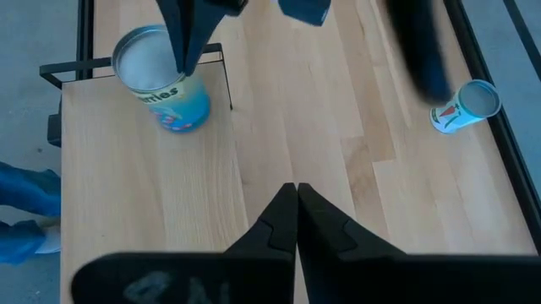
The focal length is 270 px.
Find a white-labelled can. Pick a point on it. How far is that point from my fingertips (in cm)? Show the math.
Where the fingertips would meet: pixel (295, 197), depth ≈ 10.9 cm
White-labelled can: pixel (464, 106), depth ≈ 42.9 cm
Forward = object depth - fingertip depth = 42.9 - 10.9 = 32.0 cm
Right of the fingertips ≈ 29.9 cm
Down from the fingertips ≈ -8.9 cm
Total distance = √(forward² + right² + down²) = √(32.0² + 29.9² + (-8.9)²) = 44.7 cm
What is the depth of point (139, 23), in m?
0.529
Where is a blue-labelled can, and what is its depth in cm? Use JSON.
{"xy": [162, 78], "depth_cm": 23.8}
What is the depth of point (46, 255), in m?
1.128
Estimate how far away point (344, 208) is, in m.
0.458
